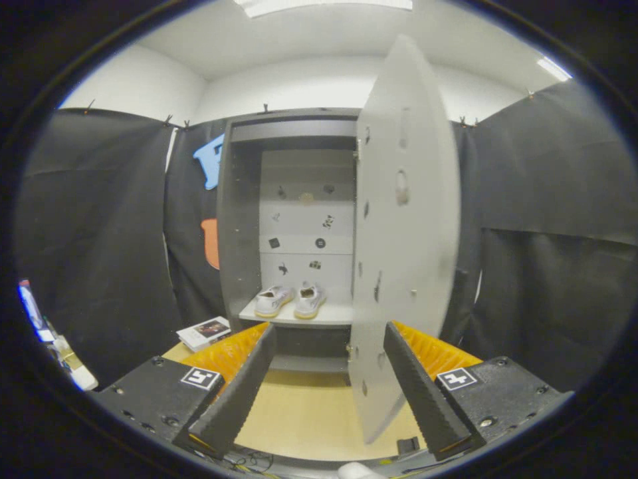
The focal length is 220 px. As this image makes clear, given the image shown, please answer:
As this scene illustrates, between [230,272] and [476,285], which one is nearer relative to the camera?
[230,272]

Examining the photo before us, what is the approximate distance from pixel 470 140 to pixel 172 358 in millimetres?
2045

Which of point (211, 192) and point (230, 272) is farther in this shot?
point (211, 192)

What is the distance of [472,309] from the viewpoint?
101.6 cm

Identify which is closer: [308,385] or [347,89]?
[308,385]

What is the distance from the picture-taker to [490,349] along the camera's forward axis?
77.0 cm

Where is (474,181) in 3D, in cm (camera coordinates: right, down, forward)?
(88.3, -39.7, 97.8)

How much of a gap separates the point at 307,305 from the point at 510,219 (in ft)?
3.357

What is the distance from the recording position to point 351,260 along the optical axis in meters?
0.789

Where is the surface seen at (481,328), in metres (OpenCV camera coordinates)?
(0.945, 0.589, 0.902)

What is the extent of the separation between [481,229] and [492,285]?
36.6cm

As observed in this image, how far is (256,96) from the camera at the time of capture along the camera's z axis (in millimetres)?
1180

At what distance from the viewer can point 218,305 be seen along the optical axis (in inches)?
41.17

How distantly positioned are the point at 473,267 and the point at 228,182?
4.153 ft

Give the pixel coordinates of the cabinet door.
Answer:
(405, 219)

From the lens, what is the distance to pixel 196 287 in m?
1.046

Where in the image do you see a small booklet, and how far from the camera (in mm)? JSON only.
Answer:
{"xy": [205, 331], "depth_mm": 756}

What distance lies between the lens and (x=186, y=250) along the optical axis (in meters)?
1.047

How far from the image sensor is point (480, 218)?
987 mm
